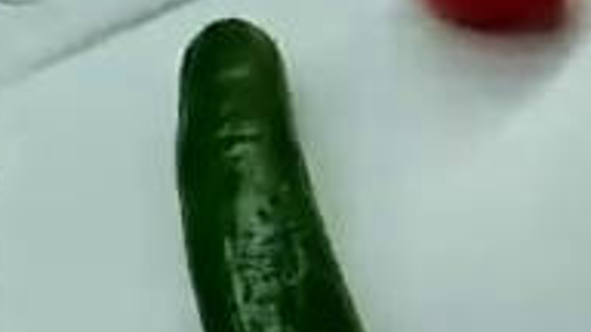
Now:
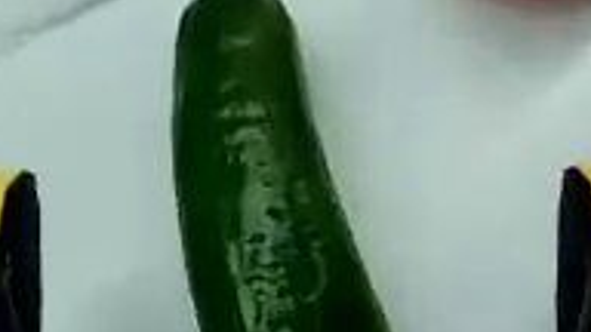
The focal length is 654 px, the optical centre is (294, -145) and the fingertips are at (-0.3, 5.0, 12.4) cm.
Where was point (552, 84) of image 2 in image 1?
[514, 116]
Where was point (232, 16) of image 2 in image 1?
[229, 52]
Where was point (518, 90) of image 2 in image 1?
[484, 120]
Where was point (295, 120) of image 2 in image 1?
[282, 139]
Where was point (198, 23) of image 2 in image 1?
[199, 57]
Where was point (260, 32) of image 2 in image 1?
[254, 65]
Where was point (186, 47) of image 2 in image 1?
[188, 79]
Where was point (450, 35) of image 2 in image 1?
[424, 71]
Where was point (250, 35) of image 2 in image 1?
[246, 68]
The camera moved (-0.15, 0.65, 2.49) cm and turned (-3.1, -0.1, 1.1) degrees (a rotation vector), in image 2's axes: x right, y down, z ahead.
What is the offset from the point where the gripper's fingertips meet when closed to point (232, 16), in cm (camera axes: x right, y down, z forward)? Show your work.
Match in image 1: (229, 52)
Lens distortion: small
With the camera's turn undone = (229, 52) rotated by (3.1, 0.1, -1.1) degrees = (234, 15)
Disparity in x = 234 - 232 = 2 px, too small to triangulate
Estimated depth ~ 15.6 cm
Right of the camera = (x - centre x) * depth / focal length = (232 - 294) * 15.6 / 654 = -1.5 cm
Down from the camera = (y - centre y) * depth / focal length = (16 - (-145)) * 15.6 / 654 = 3.8 cm
From the fingertips = (right, down, depth) - fingertips = (-1.5, 3.8, 15.6) - (-0.3, 5.0, 12.4) = (-1.2, -1.2, 3.2) cm
Between the fingers? no
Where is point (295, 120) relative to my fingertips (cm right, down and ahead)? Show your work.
Match in image 1: (282, 139)
Lens distortion: too large to triangulate
Estimated depth ~ 12.9 cm
Right of the camera ~ 0.0 cm
Down from the camera ~ 5.6 cm
From the fingertips = (right, down, depth) - fingertips = (0.0, 5.6, 12.9) - (-0.3, 5.0, 12.4) = (0.3, 0.6, 0.5) cm
Between the fingers? yes
